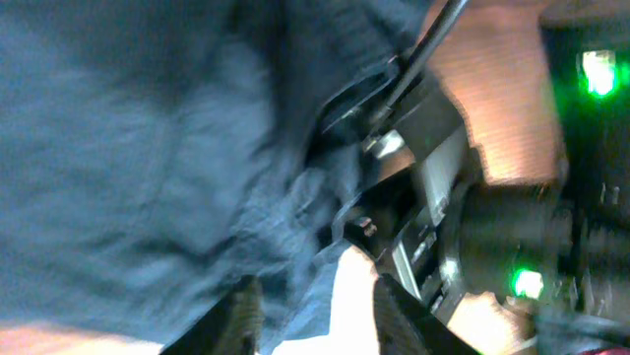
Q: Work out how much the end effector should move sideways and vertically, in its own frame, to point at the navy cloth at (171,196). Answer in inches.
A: It's 3.8 in left and 1.3 in down in the gripper's frame.
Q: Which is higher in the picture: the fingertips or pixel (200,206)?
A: Pixel (200,206) is higher in the picture.
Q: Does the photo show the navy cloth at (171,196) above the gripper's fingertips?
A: Yes.
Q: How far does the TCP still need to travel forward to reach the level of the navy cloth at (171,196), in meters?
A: Approximately 0.116 m.
